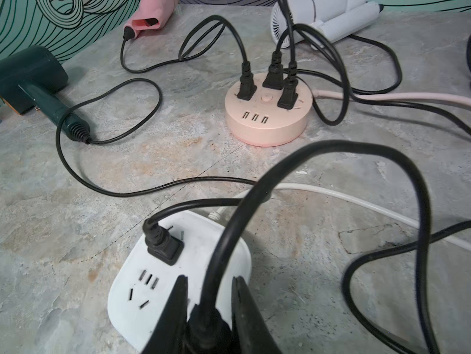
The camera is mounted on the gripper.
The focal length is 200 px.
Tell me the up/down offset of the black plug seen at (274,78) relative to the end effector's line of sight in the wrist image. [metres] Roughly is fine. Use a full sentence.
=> According to the wrist camera, the black plug seen at (274,78) sits relative to the claw's center line at 0.08 m up.
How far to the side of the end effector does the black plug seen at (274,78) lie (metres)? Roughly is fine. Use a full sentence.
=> The off-center distance of the black plug seen at (274,78) from the gripper centerline is 0.08 m to the right.
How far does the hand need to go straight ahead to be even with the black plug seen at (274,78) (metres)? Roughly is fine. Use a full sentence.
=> Counting only the direction the gripper points, the black plug seen at (274,78) is ahead of the jaw tips by 0.21 m.
